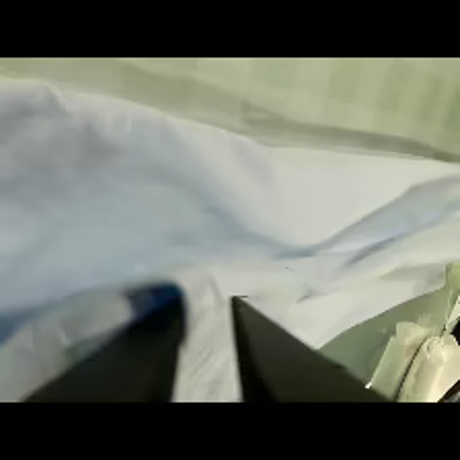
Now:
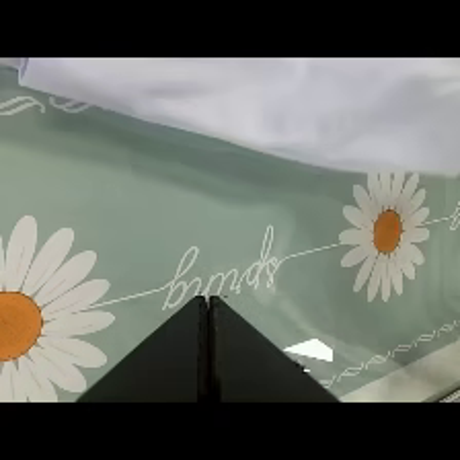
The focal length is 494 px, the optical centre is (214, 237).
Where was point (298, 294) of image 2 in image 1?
out of view
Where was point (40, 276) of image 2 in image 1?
out of view
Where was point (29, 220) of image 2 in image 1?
out of view
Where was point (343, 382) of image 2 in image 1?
out of view
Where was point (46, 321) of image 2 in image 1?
out of view
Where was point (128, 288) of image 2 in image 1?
out of view
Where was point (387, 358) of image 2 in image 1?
out of view
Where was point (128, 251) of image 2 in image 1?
out of view
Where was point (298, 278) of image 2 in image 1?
out of view
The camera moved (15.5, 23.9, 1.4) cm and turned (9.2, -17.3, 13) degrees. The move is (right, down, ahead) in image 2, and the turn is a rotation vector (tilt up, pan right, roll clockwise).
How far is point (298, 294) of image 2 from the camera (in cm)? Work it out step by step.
Same point in image 1: out of view, so can't triangulate
Depth ≈ 37.7 cm
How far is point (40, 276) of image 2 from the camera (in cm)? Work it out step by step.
Same point in image 1: out of view, so can't triangulate
Depth ≈ 26.9 cm
